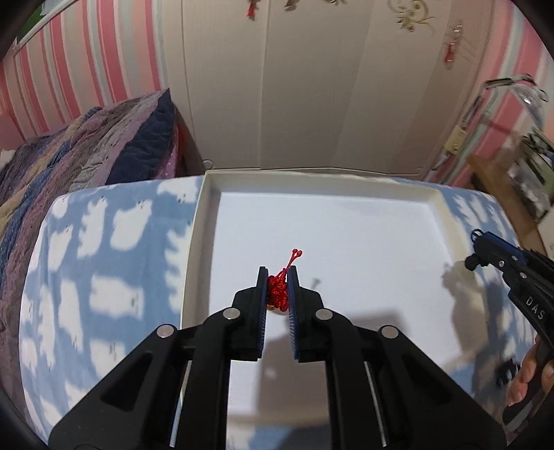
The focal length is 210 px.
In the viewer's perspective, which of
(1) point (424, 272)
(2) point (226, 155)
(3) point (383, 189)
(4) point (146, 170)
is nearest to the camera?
(1) point (424, 272)

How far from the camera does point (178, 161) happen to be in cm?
78.2

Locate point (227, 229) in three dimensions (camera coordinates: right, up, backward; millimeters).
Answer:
(-52, -9, -223)

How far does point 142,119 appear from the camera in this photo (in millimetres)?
715

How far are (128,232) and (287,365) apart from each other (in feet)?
0.712

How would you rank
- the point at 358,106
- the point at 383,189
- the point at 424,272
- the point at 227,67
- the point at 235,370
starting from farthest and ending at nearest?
the point at 358,106
the point at 227,67
the point at 383,189
the point at 424,272
the point at 235,370

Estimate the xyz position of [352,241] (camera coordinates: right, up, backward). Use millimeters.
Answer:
(86, -23, -230)

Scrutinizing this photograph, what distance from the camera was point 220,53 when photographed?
1.974 ft

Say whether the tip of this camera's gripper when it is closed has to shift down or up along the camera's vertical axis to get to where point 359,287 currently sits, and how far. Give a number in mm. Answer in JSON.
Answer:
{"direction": "down", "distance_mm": 33}

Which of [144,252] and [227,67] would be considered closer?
[144,252]

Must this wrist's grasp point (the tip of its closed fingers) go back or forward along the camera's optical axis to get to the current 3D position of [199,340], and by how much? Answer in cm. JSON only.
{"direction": "back", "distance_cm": 7.1}

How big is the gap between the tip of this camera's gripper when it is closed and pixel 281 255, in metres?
0.082

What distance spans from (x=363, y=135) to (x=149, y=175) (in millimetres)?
992

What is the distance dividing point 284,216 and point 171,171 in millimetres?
627

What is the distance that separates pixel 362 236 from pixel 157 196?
0.252 m

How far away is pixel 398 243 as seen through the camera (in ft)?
0.770

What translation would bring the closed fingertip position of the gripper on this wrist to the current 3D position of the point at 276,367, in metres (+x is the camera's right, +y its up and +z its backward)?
(0.000, -0.091, -0.022)

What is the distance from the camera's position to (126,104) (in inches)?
34.16

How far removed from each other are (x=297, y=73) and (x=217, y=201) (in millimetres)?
758

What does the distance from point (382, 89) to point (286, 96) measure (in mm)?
454

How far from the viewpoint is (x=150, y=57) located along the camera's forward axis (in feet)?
2.954

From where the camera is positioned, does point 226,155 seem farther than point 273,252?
Yes

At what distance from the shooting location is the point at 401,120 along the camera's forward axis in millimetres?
896

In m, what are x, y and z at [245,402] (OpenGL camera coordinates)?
(-0.026, -0.153, -0.131)

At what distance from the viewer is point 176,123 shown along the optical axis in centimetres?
79.0

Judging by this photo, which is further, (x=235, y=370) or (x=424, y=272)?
(x=424, y=272)

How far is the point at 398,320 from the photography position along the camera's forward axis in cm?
18.1
